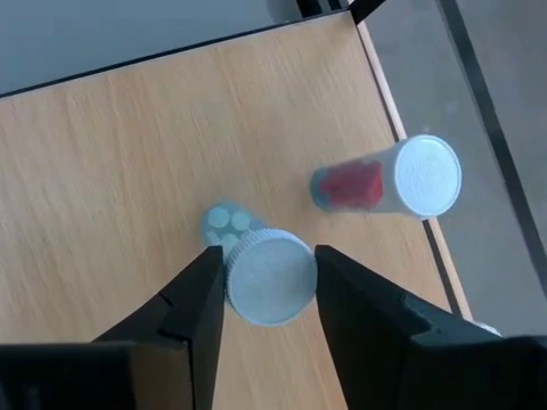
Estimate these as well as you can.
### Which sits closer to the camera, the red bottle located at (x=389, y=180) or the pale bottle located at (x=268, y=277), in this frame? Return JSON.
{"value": "pale bottle"}

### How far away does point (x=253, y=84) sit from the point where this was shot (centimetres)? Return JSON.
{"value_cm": 16.6}

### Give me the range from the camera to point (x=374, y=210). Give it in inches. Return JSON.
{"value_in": 5.5}

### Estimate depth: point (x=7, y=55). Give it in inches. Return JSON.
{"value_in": 6.6}

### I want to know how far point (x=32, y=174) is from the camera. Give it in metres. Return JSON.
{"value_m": 0.134}

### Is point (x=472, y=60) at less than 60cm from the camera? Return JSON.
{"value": false}

